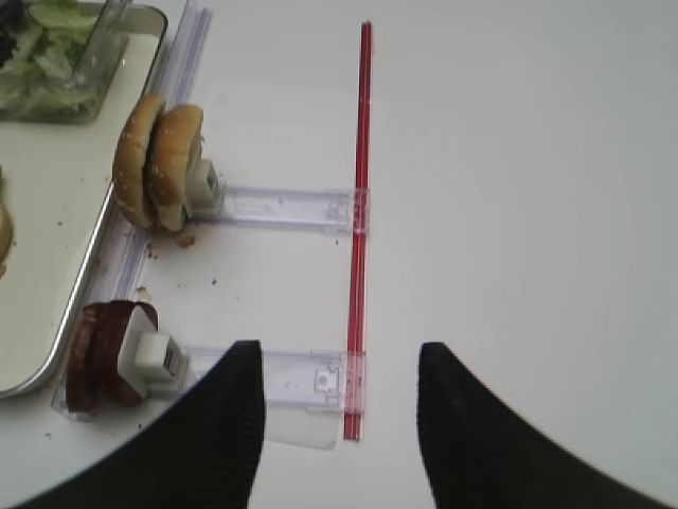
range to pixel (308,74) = 0.489 m.
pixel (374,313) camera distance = 0.364 m.
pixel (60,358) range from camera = 0.333 m.
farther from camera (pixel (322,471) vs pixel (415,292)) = Pixel (415,292).
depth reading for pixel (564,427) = 0.327 m.
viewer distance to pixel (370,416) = 0.327 m.
